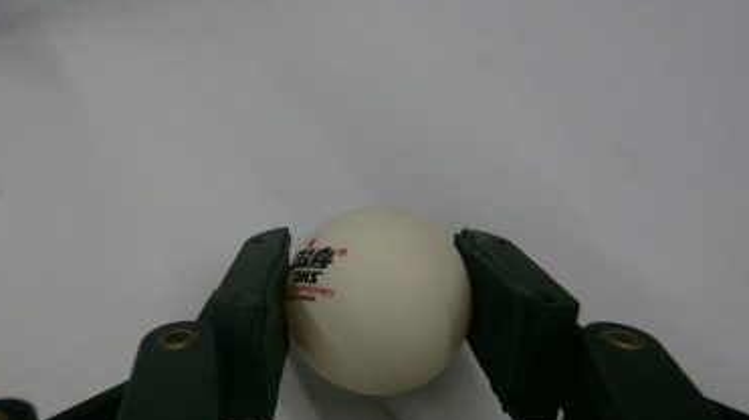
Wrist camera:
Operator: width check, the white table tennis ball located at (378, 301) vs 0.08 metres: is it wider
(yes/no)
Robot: no
